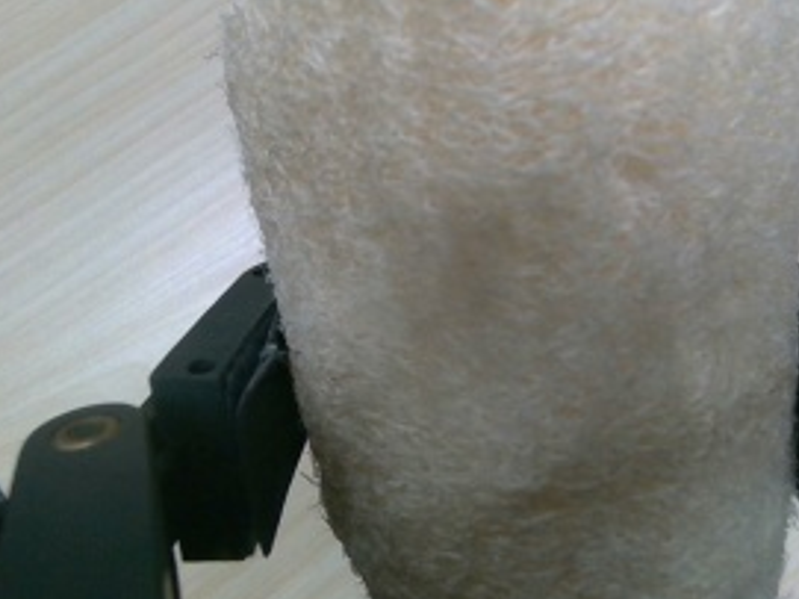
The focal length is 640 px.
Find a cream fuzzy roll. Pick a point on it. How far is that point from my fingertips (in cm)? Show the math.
Where the fingertips would meet: at (517, 296), depth ~ 11.4 cm
Cream fuzzy roll: at (520, 72), depth ~ 4.9 cm
Ahead = object depth - fingertip depth = 4.9 - 11.4 = -6.5 cm
Right of the fingertips ~ -0.5 cm
Down from the fingertips ~ -2.1 cm
Straight-line distance = sqrt(ahead**2 + right**2 + down**2) = sqrt((-6.5)**2 + (-0.5)**2 + (-2.1)**2) = 6.8 cm
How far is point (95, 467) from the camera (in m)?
0.060
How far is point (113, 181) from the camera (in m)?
0.257
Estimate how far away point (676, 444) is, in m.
0.062
